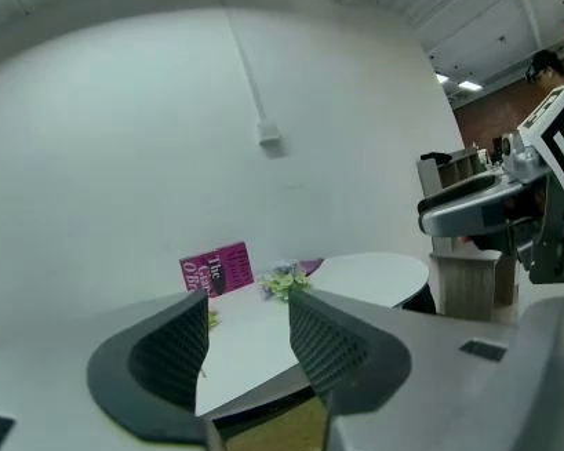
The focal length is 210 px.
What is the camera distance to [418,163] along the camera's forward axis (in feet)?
4.102

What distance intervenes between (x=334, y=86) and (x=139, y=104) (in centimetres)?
102.0

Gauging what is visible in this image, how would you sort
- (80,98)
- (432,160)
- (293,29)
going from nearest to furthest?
(80,98), (293,29), (432,160)

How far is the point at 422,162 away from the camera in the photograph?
122.1 centimetres

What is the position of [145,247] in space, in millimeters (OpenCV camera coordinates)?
(-517, 101, 699)

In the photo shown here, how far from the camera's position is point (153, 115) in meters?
0.682

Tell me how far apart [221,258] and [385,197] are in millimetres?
935

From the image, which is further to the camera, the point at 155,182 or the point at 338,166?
the point at 338,166

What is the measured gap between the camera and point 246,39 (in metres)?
0.822

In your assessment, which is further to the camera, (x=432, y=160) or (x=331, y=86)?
(x=432, y=160)

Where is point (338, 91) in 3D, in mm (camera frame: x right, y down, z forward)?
(345, -736, 1026)

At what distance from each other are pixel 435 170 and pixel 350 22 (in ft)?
3.993

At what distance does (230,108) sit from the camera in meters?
0.807

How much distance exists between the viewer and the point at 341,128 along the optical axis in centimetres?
102.6

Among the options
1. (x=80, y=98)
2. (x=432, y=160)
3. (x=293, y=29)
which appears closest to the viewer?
(x=80, y=98)

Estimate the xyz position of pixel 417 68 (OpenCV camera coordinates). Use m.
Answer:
(1.236, -1.277, 1.375)

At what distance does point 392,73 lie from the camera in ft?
4.028

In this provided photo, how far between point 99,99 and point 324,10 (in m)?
1.576

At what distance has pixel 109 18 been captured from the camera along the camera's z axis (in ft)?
1.732

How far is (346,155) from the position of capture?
103.5 centimetres

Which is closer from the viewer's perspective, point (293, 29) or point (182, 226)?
point (182, 226)

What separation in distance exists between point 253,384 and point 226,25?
1.432 metres

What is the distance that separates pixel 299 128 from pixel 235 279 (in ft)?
2.402
